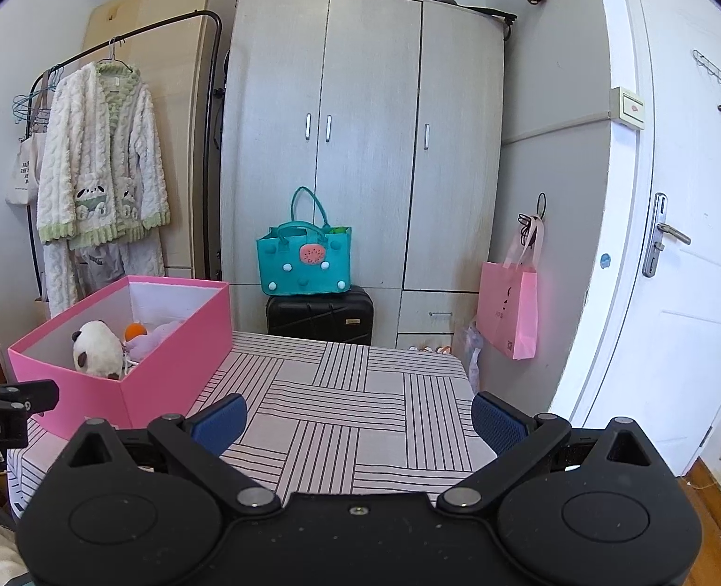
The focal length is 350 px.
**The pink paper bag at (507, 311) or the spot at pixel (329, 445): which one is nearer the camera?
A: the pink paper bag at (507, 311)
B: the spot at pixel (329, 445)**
B: the spot at pixel (329, 445)

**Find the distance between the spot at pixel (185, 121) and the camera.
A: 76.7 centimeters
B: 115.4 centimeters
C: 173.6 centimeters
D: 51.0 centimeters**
B: 115.4 centimeters

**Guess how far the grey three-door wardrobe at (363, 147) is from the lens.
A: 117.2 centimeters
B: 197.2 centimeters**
A: 117.2 centimeters

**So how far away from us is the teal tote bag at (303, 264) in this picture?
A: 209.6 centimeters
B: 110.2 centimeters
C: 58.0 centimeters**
B: 110.2 centimeters

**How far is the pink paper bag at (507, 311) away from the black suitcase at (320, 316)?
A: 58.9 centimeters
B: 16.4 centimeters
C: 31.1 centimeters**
A: 58.9 centimeters

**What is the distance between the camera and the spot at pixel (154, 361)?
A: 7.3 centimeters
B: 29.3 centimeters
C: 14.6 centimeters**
B: 29.3 centimeters

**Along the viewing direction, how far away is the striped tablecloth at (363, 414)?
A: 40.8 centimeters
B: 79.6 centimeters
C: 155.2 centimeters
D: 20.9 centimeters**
A: 40.8 centimeters

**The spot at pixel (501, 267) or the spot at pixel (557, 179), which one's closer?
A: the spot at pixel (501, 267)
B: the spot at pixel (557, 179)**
B: the spot at pixel (557, 179)

